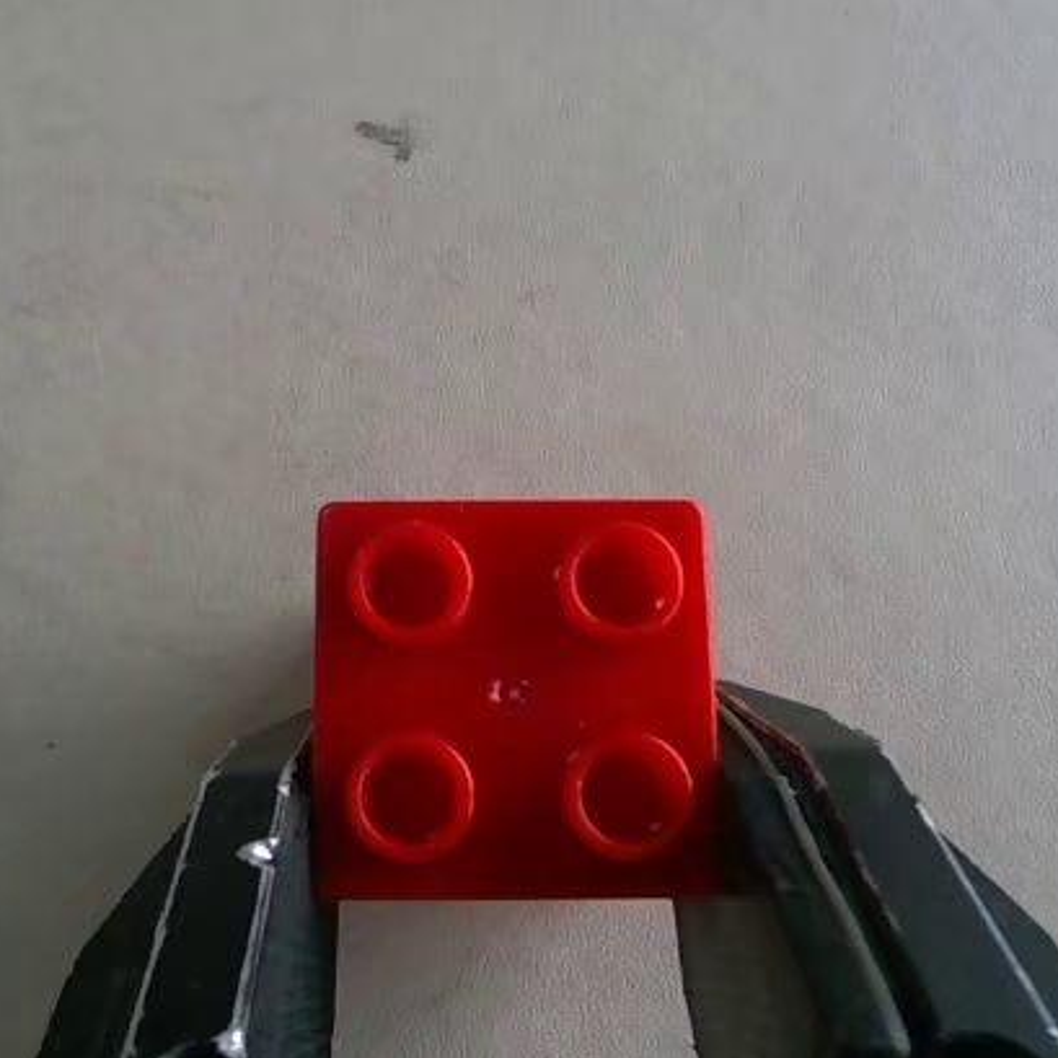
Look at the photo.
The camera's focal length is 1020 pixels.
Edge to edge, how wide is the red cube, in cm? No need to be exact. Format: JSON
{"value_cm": 3}
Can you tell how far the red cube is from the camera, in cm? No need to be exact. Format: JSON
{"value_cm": 8}
